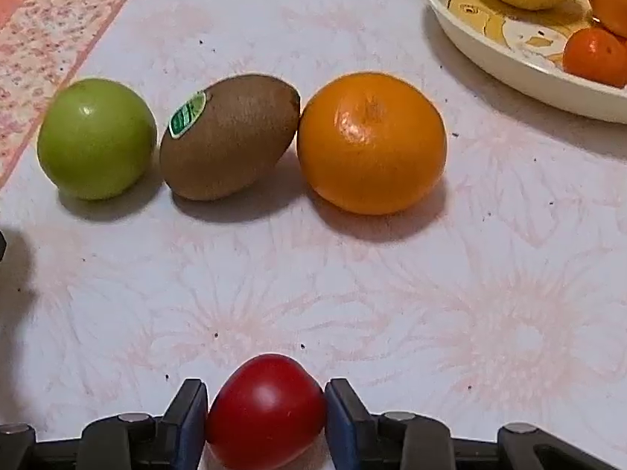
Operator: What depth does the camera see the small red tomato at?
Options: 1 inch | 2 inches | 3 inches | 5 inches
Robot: 5 inches
